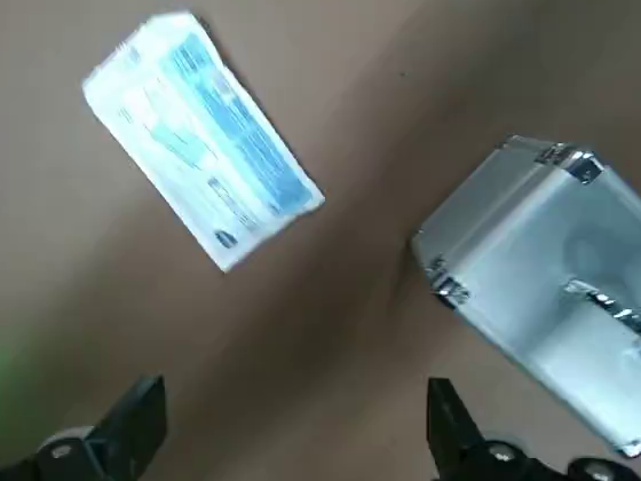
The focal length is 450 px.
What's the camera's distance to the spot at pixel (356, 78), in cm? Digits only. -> 44.9
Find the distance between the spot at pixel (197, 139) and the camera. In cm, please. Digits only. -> 46.0
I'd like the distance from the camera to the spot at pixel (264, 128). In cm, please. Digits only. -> 45.9
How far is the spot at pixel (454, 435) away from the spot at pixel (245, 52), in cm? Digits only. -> 42.9
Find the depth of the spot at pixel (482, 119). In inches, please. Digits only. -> 18.0
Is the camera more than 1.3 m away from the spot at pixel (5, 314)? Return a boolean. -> False
